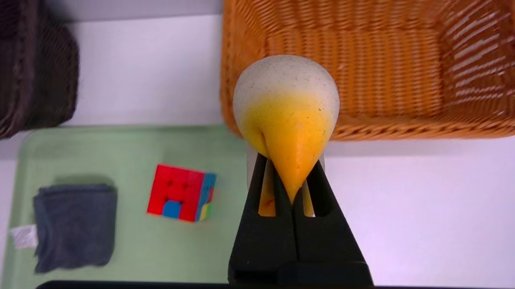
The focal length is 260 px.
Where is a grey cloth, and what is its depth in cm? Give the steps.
Position in the image: (74, 207)
Endpoints: (75, 185), (76, 267)
Size in pixels = √((76 − 75)² + (267 − 185)²) = 82 px
Real size ≈ 9.4 cm
Depth = focal length × real size / size in pixels = 260 × 9.4 / 82 = 29.8 cm
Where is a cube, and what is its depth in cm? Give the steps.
Position in the image: (181, 194)
Endpoints: (176, 218), (186, 169)
Size in pixels = √((186 − 176)² + (218 − 169)²) = 50 px
Real size ≈ 5.3 cm
Depth = focal length × real size / size in pixels = 260 × 5.3 / 50 = 27.6 cm
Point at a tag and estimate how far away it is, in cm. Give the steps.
Position in the image: (24, 233)
Endpoints: (23, 226), (26, 247)
Size in pixels = √((26 − 23)² + (247 − 226)²) = 21 px
Real size ≈ 2.5 cm
Depth = focal length × real size / size in pixels = 260 × 2.5 / 21 = 31.0 cm
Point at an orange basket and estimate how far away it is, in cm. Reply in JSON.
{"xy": [415, 55], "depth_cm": 32.8}
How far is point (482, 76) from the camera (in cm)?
27.4
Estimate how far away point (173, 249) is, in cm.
32.7
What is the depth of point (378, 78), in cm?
32.9
